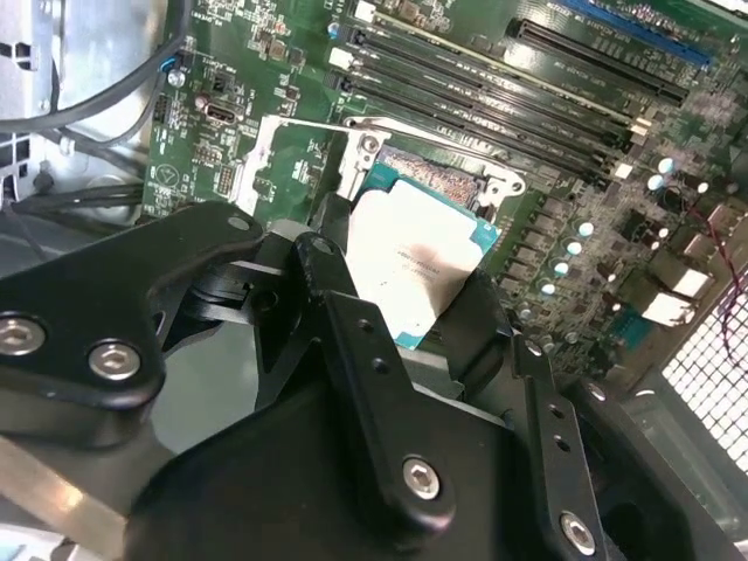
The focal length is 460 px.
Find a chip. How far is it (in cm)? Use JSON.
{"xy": [416, 262], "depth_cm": 14.6}
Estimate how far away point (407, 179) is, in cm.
13.6
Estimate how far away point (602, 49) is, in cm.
22.1
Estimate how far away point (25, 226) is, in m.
0.249
